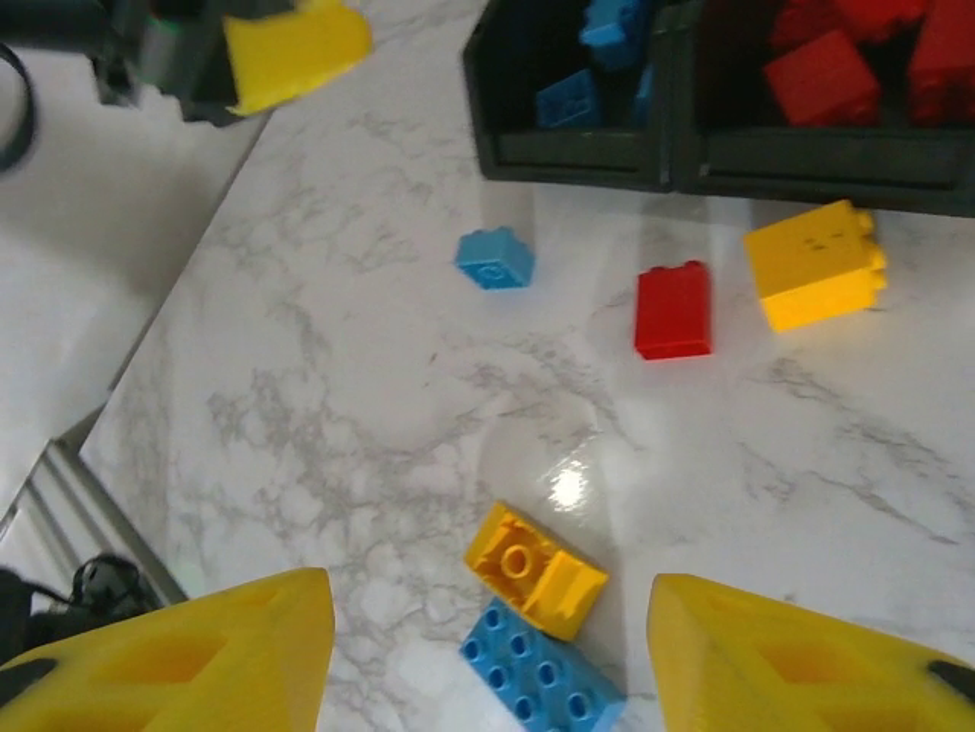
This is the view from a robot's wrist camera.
Were the yellow lego seen at (x=814, y=266) swapped with the blue plate lego seen at (x=541, y=685), would the yellow lego seen at (x=814, y=266) move toward the left side of the frame? -> yes
Going by the picture, should the yellow lego seen at (x=814, y=266) be shifted left or right to make it more off-centre? -> right
